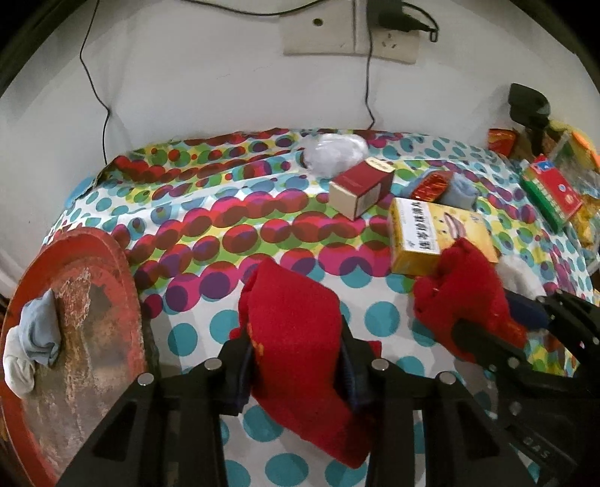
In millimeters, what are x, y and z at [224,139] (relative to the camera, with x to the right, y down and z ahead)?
(-95, -158, 267)

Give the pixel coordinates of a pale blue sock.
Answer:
[38,333]

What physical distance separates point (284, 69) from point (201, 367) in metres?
0.298

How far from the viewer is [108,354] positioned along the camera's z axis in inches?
4.99

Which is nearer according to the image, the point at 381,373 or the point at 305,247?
the point at 381,373

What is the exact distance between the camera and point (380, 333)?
0.134m

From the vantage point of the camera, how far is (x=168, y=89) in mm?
200

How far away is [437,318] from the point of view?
4.38 inches

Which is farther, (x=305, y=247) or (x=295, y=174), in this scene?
(x=295, y=174)

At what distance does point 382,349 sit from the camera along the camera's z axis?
127 mm

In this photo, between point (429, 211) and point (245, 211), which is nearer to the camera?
point (429, 211)

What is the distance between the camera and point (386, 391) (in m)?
0.060

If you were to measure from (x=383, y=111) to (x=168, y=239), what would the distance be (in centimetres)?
31.0

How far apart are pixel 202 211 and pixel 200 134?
151 mm

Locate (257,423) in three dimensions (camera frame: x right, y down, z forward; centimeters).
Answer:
(-2.2, 9.6, 10.7)

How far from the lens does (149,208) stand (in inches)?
8.09

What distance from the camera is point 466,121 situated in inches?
9.63

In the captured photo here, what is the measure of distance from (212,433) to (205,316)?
0.359 feet
